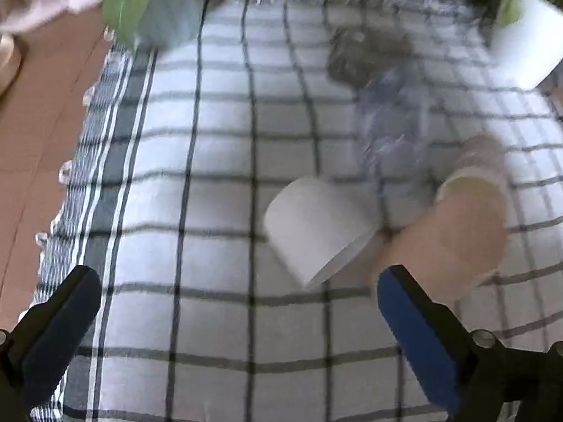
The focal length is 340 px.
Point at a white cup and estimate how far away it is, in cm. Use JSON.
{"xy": [317, 231], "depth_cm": 21.7}
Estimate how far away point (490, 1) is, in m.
0.426
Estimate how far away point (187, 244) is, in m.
0.277
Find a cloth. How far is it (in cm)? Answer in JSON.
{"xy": [207, 360], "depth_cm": 22.5}
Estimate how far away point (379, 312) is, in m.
0.238
